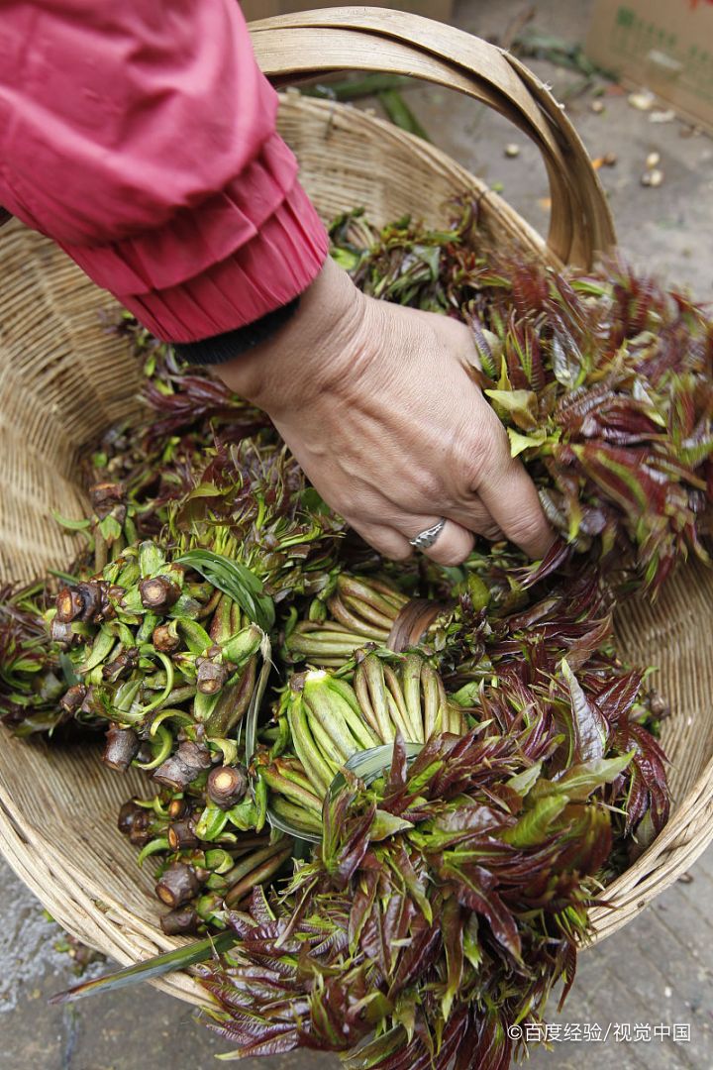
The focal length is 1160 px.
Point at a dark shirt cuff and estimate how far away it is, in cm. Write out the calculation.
Pixel: (236, 338)
Edge pixels: (182, 360), (296, 309)
Size in pixels = sqrt((296 - 182)**2 + (360 - 309)**2) = 125 px
Physical size ~ 6.0 cm
Distance = focal length * physical size / size in pixels = 1160 * 6.0 / 125 = 55.7 cm
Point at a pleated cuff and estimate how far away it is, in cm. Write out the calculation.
Pixel: (242, 278)
Edge pixels: (152, 332), (323, 229)
Size in pixels = sqrt((323 - 152)**2 + (332 - 229)**2) = 200 px
Physical size ~ 9.1 cm
Distance = focal length * physical size / size in pixels = 1160 * 9.1 / 200 = 52.8 cm
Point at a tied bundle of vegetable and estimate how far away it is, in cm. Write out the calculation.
Pixel: (427, 908)
Edge pixels: (241, 1055), (629, 757)
Size in pixels = sqrt((629 - 241)**2 + (1055 - 757)**2) = 489 px
Physical size ~ 22.7 cm
Distance = focal length * physical size / size in pixels = 1160 * 22.7 / 489 = 53.8 cm
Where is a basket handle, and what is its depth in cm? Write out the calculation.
Pixel: (453, 71)
Edge pixels: (259, 21), (613, 223)
Size in pixels = sqrt((613 - 259)**2 + (223 - 21)**2) = 408 px
Physical size ~ 23.2 cm
Distance = focal length * physical size / size in pixels = 1160 * 23.2 / 408 = 66.0 cm
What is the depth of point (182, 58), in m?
0.475
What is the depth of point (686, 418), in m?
0.595
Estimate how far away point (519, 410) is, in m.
0.615
